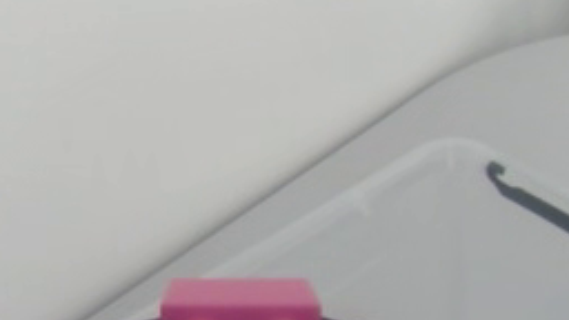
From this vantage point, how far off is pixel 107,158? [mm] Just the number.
462
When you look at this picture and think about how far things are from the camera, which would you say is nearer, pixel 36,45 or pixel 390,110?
pixel 36,45
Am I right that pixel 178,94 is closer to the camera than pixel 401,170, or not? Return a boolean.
false
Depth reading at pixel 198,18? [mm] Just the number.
477
